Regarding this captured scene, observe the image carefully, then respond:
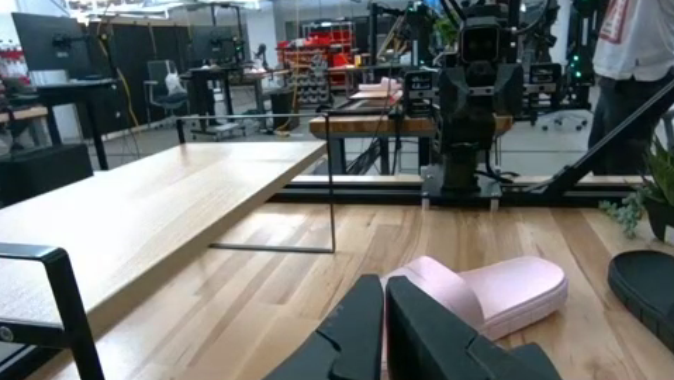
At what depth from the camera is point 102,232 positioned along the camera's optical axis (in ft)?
0.998

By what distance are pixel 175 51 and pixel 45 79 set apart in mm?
1425

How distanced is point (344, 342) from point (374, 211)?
0.674 m

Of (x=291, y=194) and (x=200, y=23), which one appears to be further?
(x=200, y=23)

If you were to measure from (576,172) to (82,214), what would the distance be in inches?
26.19

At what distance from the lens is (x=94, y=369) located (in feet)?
0.683

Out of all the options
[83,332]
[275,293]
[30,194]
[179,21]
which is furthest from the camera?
[179,21]

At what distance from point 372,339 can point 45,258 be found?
18.1 cm

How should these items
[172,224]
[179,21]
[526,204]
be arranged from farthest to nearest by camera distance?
1. [179,21]
2. [526,204]
3. [172,224]

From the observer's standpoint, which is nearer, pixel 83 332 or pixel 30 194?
pixel 83 332

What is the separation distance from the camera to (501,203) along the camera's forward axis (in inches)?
28.43

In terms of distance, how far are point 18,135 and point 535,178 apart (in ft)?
12.325

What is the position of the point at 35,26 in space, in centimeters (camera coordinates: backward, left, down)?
(-350.6, 224.4, -121.9)

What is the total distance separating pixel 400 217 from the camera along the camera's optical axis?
0.710 metres

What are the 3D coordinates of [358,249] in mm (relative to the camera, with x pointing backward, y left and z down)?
(-604, -28, 80)

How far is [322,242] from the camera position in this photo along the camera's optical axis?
24.96 inches

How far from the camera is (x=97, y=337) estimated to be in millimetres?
210

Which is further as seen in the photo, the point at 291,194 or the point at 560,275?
the point at 291,194

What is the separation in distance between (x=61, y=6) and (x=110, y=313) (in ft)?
16.433

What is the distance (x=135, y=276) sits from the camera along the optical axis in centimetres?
23.9

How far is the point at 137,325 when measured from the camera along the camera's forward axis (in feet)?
1.517

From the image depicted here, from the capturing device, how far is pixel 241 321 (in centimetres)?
45.6

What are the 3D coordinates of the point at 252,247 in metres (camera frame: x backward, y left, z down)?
(-0.643, 0.118, 0.081)
